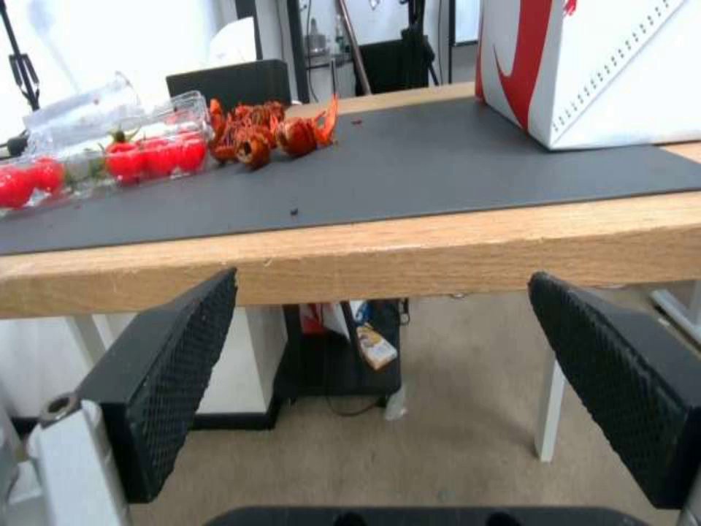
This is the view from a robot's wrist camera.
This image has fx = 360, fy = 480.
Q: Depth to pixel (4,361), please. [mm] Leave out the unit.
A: 1171
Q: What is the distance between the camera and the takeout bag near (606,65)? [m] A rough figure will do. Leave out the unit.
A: 0.24
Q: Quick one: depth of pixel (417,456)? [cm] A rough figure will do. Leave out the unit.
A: 103
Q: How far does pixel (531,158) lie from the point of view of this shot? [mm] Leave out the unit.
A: 256
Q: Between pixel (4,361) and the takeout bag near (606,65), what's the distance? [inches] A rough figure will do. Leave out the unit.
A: 65
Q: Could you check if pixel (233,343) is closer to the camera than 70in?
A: yep
